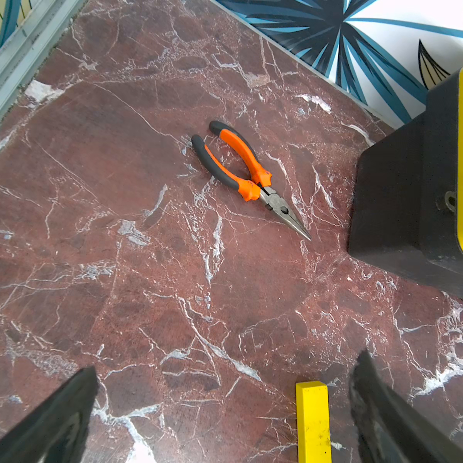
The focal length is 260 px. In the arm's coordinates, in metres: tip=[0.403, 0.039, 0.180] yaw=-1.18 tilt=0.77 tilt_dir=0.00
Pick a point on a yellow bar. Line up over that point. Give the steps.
Yellow bar: pixel (313, 415)
Going straight down, the gripper lands at: (161, 327)
Error right in the picture ≈ 0.148 m
Error up in the picture ≈ -0.081 m
Picture right, in the arm's axes = (cos(yaw), sin(yaw)) = (cos(-1.18), sin(-1.18)) = (0.381, -0.925)
Picture up, in the arm's axes = (-sin(yaw), cos(yaw)) = (0.925, 0.381)
Move = error right × picture right + error up × picture up = 0.148 × (0.381, -0.925) + (-0.081) × (0.925, 0.381) = (-0.019, -0.168) m
Target = tip + move = (0.403, 0.039) + (-0.019, -0.168) = (0.384, -0.129) m
Distance to move = √((-0.019)² + (-0.168)²) = 0.169 m
Lined up before the move (within 0.02 m)? 0.169 ≥ 0.02, so no
